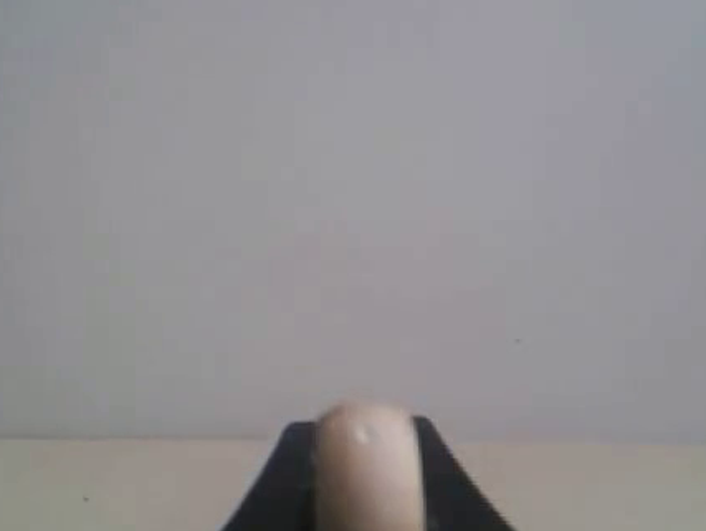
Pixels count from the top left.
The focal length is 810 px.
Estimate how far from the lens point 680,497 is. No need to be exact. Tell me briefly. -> Roughly 21 in.
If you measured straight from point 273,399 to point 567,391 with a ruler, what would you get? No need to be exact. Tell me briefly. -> roughly 8 in
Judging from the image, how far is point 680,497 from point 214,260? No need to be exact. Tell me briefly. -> Roughly 13 in in a straight line.
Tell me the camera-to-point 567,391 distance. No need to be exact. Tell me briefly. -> Depth: 22 in.
